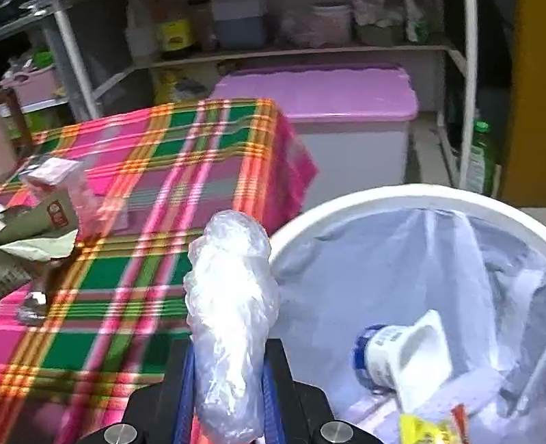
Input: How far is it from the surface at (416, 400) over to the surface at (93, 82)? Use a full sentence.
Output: The estimated distance from the surface at (93, 82) to the surface at (416, 400) is 117.9 centimeters.
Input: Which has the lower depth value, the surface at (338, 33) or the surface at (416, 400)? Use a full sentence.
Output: Comparing the surface at (338, 33) with the surface at (416, 400), the nearer to the camera is the surface at (416, 400).
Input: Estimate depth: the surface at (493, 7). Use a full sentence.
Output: Along the camera's viewing axis, the surface at (493, 7) is 99.0 centimeters out.
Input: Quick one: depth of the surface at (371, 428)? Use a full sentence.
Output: From where the picture was taken, the surface at (371, 428) is about 29.0 centimeters away.
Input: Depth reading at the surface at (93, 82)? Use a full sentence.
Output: The distance between the lens and the surface at (93, 82) is 111.6 centimeters.
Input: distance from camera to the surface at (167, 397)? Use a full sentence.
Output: The surface at (167, 397) has a depth from the camera of 8.7 centimeters.
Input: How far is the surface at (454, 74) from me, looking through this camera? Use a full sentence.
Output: The distance from the camera to the surface at (454, 74) is 115.4 centimeters.
